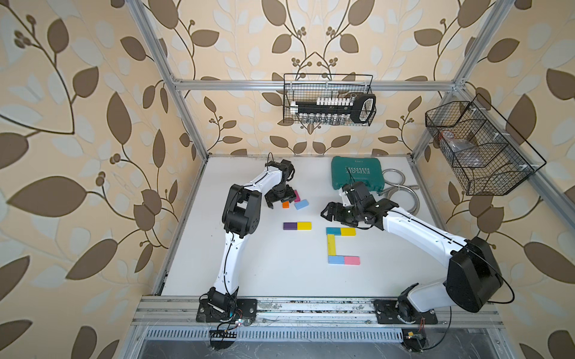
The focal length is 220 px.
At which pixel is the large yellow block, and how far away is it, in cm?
(305, 225), 94.9 cm
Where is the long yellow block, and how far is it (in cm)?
(331, 238), 91.9 cm
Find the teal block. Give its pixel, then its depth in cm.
(329, 231), 93.1 cm
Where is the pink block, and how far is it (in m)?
(349, 260), 0.852 m
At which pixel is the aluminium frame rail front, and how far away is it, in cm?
(152, 310), 76.6 cm
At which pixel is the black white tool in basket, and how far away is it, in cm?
(361, 108), 85.3 cm
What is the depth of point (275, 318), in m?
0.73
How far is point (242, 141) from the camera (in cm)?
120.1
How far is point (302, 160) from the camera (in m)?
1.24
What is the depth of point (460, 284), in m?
0.43
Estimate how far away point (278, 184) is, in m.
0.79
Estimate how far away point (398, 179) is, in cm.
111.5
